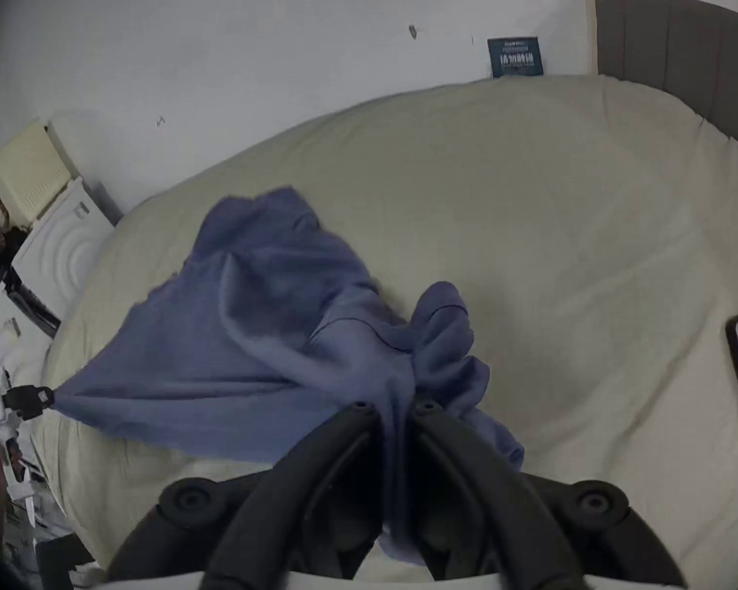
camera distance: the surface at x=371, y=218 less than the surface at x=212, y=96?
yes
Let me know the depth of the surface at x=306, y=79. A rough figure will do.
68 cm
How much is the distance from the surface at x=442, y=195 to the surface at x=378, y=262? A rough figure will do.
12 cm
